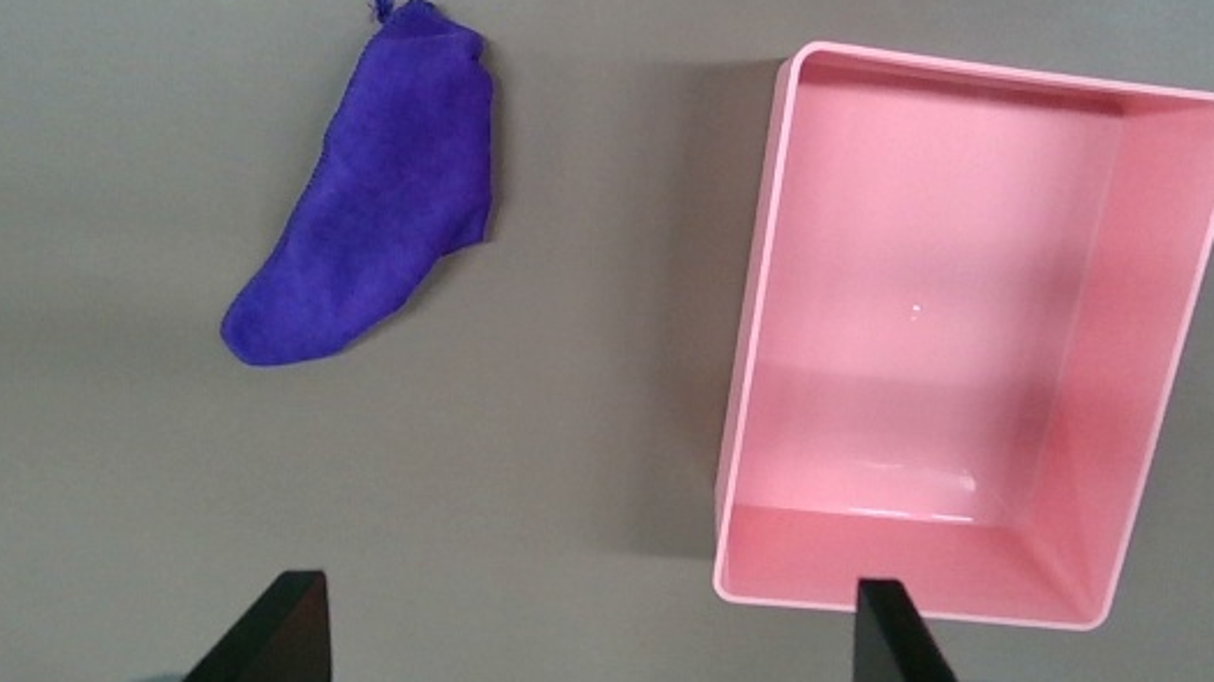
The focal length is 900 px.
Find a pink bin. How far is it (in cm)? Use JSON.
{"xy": [981, 243], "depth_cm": 57.5}
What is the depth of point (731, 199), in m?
0.565
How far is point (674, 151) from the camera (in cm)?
55.6
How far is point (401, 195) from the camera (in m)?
0.519
